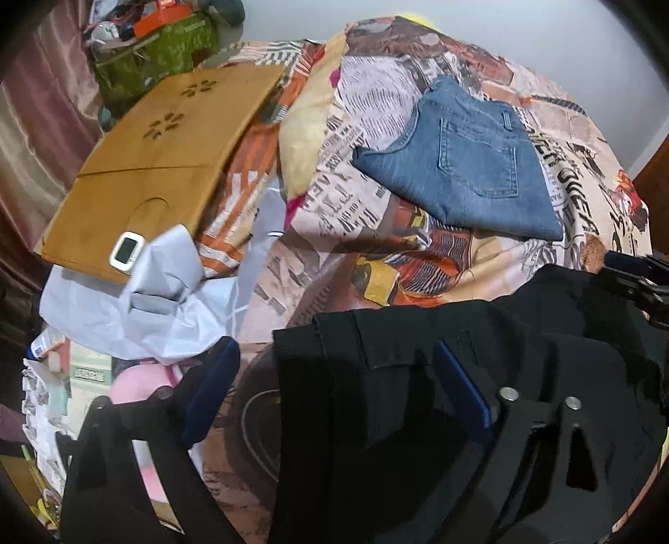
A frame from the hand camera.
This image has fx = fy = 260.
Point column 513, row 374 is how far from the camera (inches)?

~4.6in

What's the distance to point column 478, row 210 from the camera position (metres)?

~0.236m

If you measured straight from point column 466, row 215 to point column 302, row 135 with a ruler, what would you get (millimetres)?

~199mm

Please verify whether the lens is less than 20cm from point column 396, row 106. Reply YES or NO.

NO

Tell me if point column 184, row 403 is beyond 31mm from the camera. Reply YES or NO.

YES

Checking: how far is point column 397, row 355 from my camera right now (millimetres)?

~125mm

